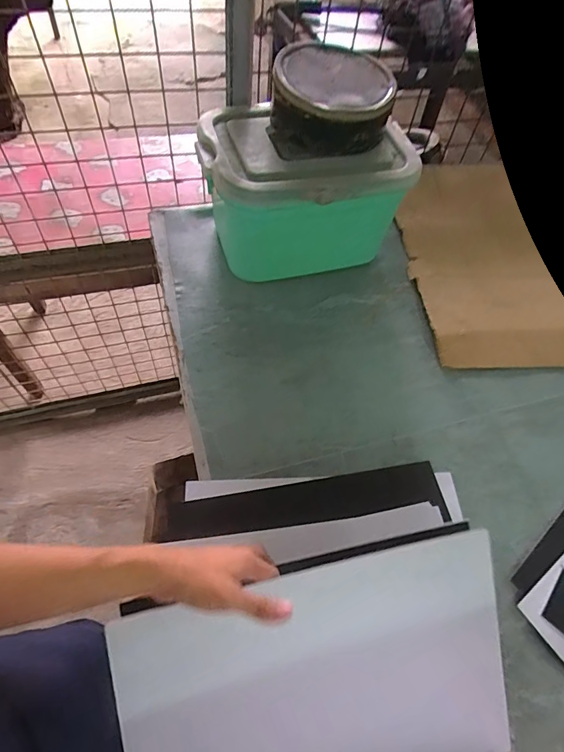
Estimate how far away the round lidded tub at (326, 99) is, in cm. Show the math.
Edge pixels: (272, 98), (396, 98)
Actual span ≈ 20.4 cm
Apparent span = 396 - 272 = 124 px
Focal length ≈ 440 px
Depth = focal length * actual span / apparent span = 440 * 20.4 / 124 = 72.4 cm
